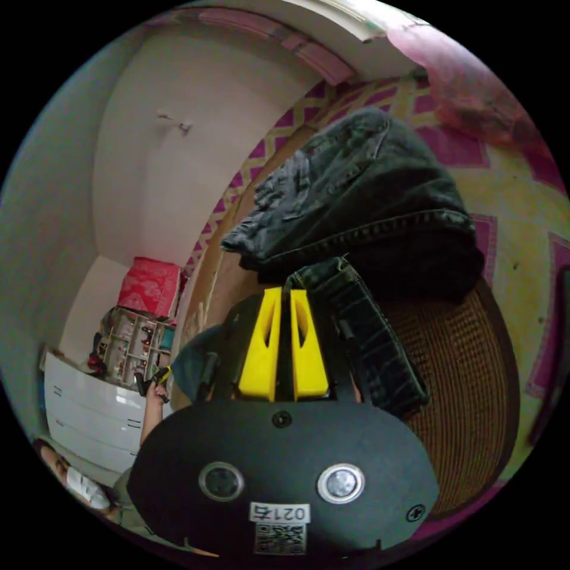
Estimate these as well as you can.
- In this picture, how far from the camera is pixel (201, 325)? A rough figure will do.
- 106 centimetres
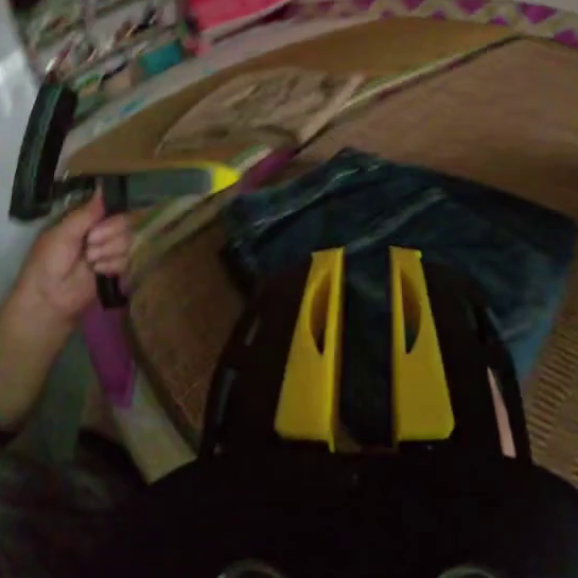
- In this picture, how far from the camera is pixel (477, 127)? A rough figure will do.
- 53 centimetres
